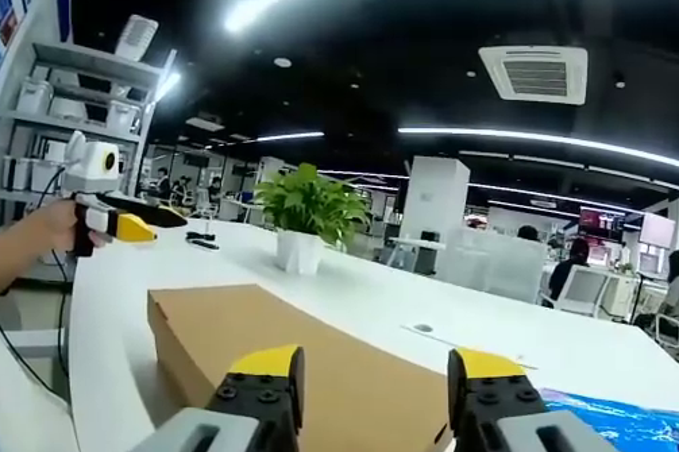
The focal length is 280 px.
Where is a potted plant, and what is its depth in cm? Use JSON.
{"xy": [312, 211], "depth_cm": 79.1}
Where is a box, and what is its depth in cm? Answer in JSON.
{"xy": [375, 433], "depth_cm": 12.5}
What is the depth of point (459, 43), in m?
2.099
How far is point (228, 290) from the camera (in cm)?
30.8
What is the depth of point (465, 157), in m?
5.216
